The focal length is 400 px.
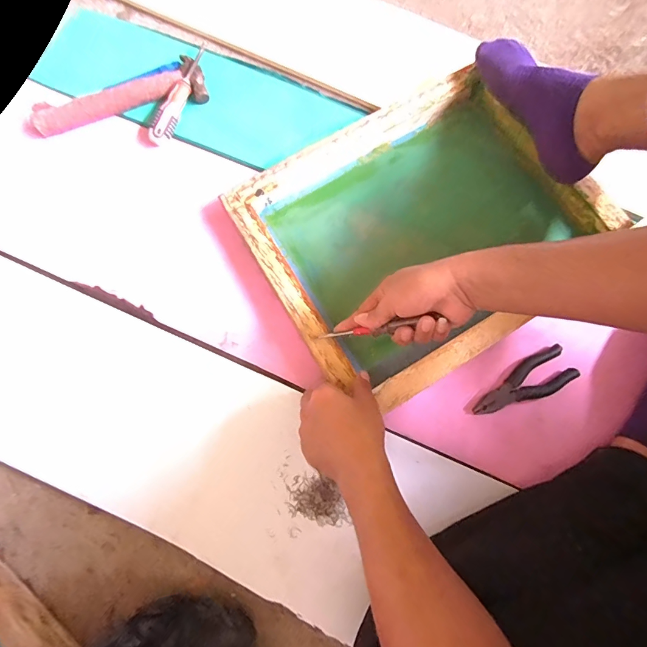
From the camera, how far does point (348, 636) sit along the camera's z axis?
462 mm

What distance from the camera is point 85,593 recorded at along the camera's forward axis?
0.478 m

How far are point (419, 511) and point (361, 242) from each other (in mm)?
366

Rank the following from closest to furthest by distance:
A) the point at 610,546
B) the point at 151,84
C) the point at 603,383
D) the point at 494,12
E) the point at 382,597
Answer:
the point at 382,597, the point at 610,546, the point at 603,383, the point at 151,84, the point at 494,12

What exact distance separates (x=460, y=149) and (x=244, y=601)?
0.687 metres

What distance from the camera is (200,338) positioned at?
21.63 inches

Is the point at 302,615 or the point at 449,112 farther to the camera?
the point at 449,112

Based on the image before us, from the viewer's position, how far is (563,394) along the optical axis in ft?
1.729

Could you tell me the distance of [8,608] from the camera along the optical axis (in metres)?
0.455

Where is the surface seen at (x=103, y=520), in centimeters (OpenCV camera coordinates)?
(-27.7, 24.7, 50.7)

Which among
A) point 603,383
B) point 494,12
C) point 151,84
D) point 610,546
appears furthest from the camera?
point 494,12

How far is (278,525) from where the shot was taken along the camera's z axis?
497mm

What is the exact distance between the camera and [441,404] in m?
0.539

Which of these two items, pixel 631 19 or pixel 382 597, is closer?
pixel 382 597

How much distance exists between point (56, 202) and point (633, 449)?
2.737 ft

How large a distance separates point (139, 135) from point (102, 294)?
25.6 cm

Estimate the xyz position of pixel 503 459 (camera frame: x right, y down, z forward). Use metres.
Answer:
(0.230, 0.173, 0.514)

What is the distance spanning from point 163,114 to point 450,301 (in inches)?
19.57

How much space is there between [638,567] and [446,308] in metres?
0.354

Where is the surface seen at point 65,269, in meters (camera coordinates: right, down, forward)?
(-0.361, -0.076, 0.564)

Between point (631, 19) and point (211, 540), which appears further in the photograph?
point (631, 19)

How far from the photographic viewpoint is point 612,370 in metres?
0.512

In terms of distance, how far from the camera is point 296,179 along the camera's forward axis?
0.584 m
